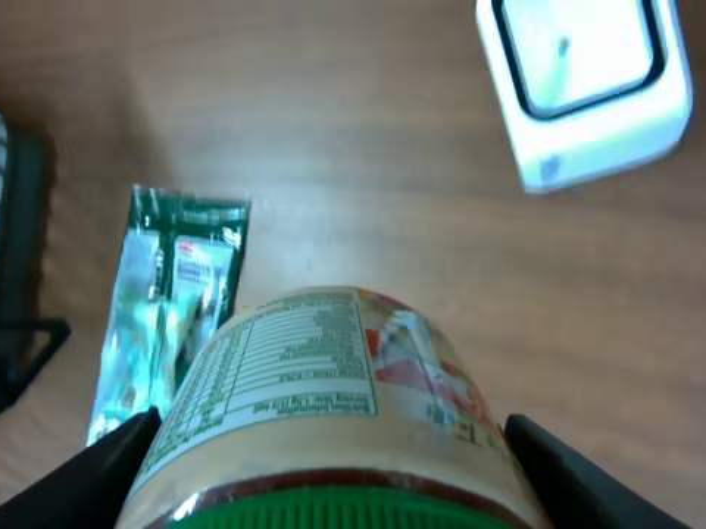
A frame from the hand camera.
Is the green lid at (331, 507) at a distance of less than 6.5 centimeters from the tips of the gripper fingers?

yes

